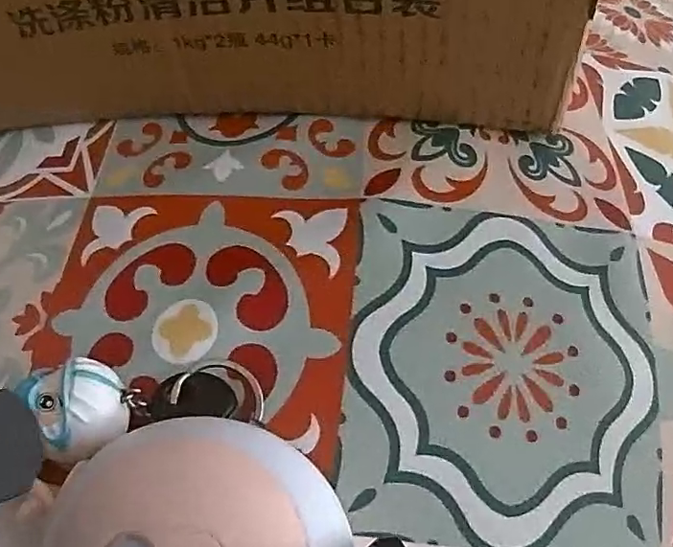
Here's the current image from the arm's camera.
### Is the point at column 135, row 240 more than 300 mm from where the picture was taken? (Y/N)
N

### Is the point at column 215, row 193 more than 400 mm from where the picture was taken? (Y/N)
N

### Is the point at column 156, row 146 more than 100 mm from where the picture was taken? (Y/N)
Y

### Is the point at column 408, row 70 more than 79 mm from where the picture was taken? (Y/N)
Y

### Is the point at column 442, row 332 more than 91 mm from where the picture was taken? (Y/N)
Y

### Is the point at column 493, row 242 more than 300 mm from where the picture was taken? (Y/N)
N

